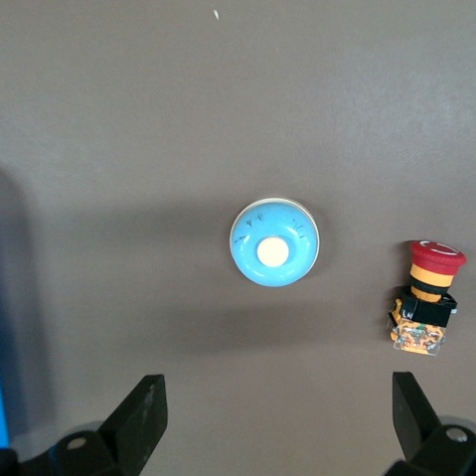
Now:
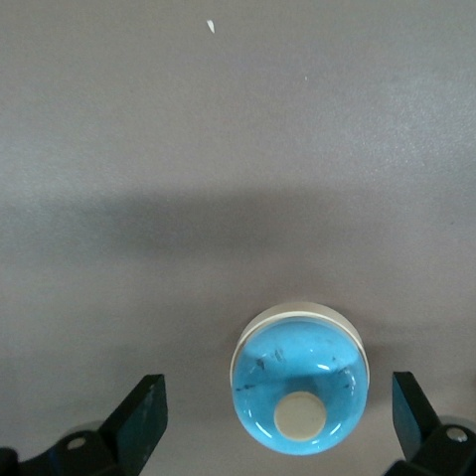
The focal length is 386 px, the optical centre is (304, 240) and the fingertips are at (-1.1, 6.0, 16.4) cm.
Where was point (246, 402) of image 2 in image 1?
[241, 247]
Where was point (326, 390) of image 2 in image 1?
[289, 236]
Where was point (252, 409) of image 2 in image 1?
[244, 250]
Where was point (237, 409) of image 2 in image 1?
[234, 255]
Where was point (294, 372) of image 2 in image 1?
[269, 226]
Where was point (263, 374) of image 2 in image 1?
[251, 228]
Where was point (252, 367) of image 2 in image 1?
[244, 226]
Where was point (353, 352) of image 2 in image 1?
[306, 218]
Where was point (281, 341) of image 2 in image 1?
[261, 210]
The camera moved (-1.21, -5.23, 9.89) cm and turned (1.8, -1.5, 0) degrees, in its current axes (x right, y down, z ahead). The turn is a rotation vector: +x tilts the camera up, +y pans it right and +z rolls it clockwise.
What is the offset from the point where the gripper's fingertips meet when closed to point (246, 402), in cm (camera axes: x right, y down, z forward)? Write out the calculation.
In image 1: (241, 247)
Lens distortion: small
With the camera's turn undone = (241, 247) rotated by (-1.8, 1.5, 0) degrees = (251, 259)
Parallax in y = 259 − 402 = -143 px
Pixels from centre = 259 − 240 = 19 px
Depth = (focal length × move down − pixels from centre × move ahead) / parallax = (386 × (-5.23) − 19 × 9.89) / (-143) = (-2018.78 − 187.91) / (-143) = -2206.69 / (-143) = 15.4 cm
Right of the camera = (x − centre x) × depth / focal length = (246 − 304) × 15.4 / 386 = -2.3 cm
Down from the camera = (y − centre y) × depth / focal length = (402 − 240) × 15.4 / 386 = 6.5 cm
From the fingertips = (right, down, depth) − fingertips = (-2.3, 6.5, 15.4) − (-1.1, 6.0, 16.4) = (-1.2, 0.5, -1.0) cm
Between the fingers? yes
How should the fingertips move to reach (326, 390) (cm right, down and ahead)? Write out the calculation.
In image 1: (289, 236)
Lens distortion: small
With the camera's turn undone = (289, 236) rotated by (-1.8, 1.5, 0) degrees = (299, 248)
Parallax in y = 248 − 390 = -142 px
Pixels from centre = 248 − 240 = 8 px
Depth = (focal length × move down − pixels from centre × move ahead) / parallax = (386 × (-5.23) − 8 × 9.89) / (-142) = (-2018.78 − 79.12) / (-142) = -2097.9 / (-142) = 14.8 cm
Right of the camera = (x − centre x) × depth / focal length = (326 − 304) × 14.8 / 386 = 0.8 cm
Down from the camera = (y − centre y) × depth / focal length = (390 − 240) × 14.8 / 386 = 5.8 cm
From the fingertips = (right, down, depth) − fingertips = (0.8, 5.8, 14.8) − (-1.1, 6.0, 16.4) = (1.9, -0.2, -1.6) cm
Between the fingers? yes
